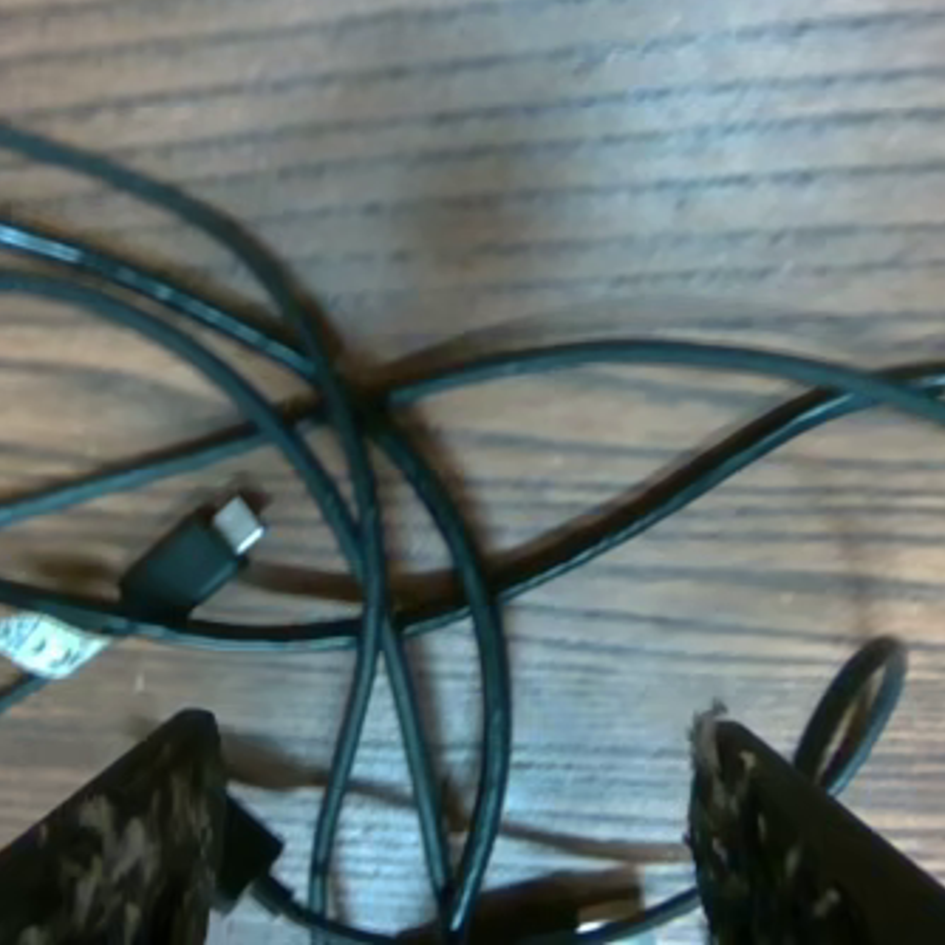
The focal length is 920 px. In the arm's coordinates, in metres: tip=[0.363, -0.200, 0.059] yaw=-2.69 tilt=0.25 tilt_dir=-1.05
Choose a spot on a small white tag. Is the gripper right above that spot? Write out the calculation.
Small white tag: at (46, 646)
Where the gripper would land: (467, 566)
Offset right in the image: about -0.074 m
Offset up in the image: about -0.016 m
Image right, in the arm's axes = (cos(yaw), sin(yaw)) = (cos(-2.69), sin(-2.69)) = (-0.900, -0.436)
Image up, in the arm's axes = (-sin(yaw), cos(yaw)) = (0.436, -0.900)
Move = offset right * image right + offset up * image up = -0.074 * (-0.900, -0.436) + (-0.016) * (0.436, -0.900) = (0.060, 0.047) m
New position = tip + move = (0.363, -0.200) + (0.060, 0.047) = (0.423, -0.153) m
Distance to move = sqrt(0.060^2 + 0.047^2) = 0.076 m
Lined up (within 0.02 m)? 0.076 >= 0.02, so no
